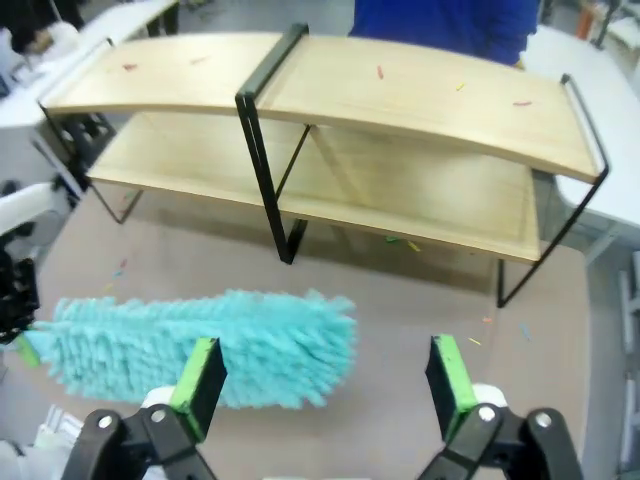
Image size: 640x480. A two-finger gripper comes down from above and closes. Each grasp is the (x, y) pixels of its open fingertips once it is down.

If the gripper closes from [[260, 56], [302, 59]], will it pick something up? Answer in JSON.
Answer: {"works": true}

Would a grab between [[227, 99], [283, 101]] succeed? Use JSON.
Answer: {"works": false, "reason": "off_balance"}

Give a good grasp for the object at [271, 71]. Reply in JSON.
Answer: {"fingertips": [[254, 62], [302, 61]]}

